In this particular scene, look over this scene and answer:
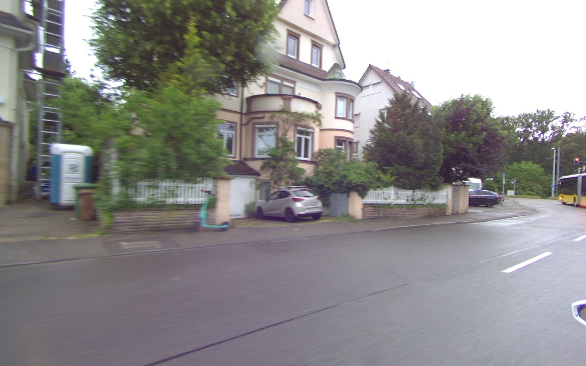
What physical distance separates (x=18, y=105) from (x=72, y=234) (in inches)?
519

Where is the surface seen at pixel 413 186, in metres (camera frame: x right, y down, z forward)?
(6.34, 0.05, 16.16)

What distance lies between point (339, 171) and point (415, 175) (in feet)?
15.0

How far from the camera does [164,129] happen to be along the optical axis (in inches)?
352

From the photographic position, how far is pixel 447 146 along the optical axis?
57.4ft

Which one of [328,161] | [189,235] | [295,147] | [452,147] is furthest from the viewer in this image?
[295,147]

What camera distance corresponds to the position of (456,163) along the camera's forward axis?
17036mm

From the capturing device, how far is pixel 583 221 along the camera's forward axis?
13.1m

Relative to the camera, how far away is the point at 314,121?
18594mm

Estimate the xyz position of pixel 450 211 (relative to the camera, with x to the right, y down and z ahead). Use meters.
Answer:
(8.80, 1.45, 17.00)

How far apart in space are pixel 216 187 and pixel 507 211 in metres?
18.2

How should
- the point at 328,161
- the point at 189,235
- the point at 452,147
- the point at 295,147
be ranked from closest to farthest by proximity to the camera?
the point at 189,235
the point at 328,161
the point at 452,147
the point at 295,147

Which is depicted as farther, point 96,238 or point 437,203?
point 437,203

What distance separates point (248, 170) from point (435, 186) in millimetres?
10521

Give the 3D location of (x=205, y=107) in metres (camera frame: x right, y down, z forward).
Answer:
(-2.54, -2.11, 8.47)

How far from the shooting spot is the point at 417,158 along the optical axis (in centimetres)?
1493

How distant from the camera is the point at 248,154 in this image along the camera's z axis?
57.7ft

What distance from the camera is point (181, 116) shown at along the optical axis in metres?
8.76

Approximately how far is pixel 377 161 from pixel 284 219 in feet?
21.1

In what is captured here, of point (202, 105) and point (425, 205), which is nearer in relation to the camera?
point (202, 105)

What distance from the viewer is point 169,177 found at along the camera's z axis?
29.3 feet

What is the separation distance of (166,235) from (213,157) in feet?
10.3

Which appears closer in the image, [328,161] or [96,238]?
[96,238]
